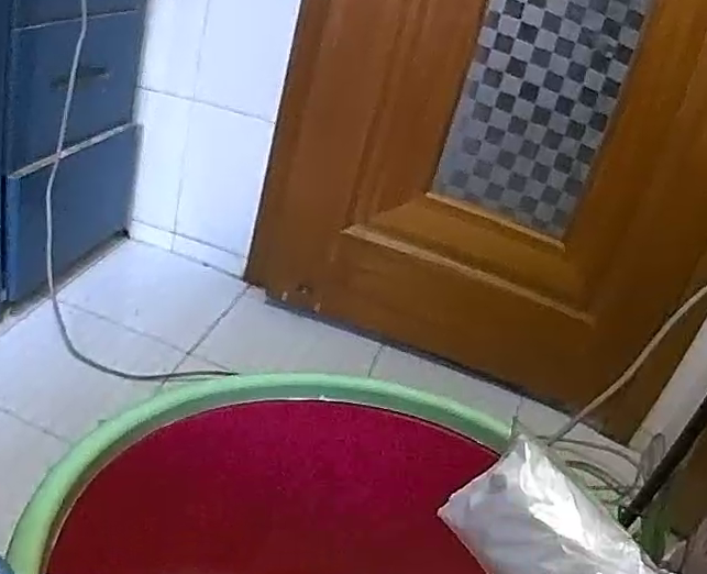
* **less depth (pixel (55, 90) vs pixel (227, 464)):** Pixel (227, 464).
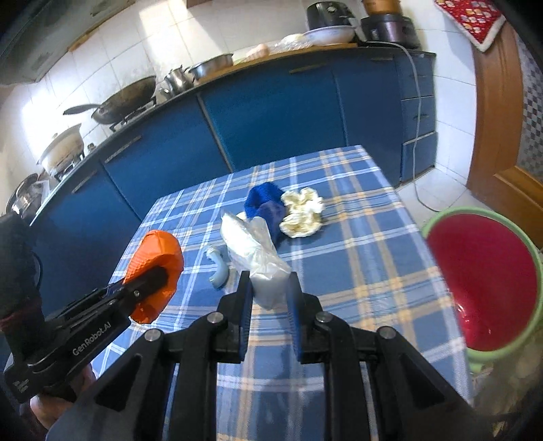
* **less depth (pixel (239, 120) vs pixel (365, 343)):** Pixel (365, 343).
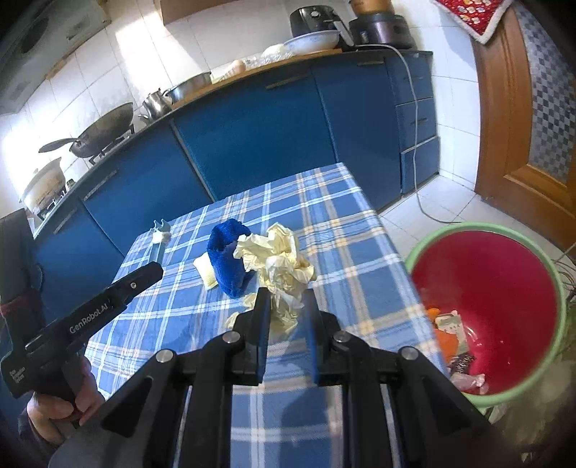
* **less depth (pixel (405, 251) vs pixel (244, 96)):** Pixel (244, 96).
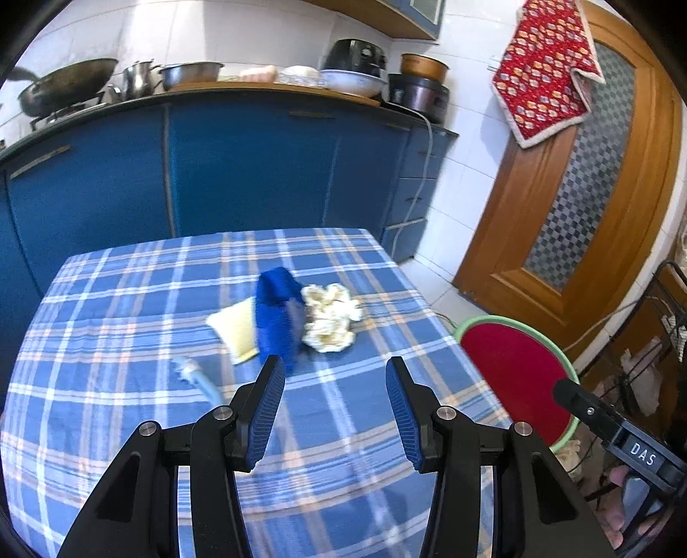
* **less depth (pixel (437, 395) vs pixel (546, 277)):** Pixel (437, 395).
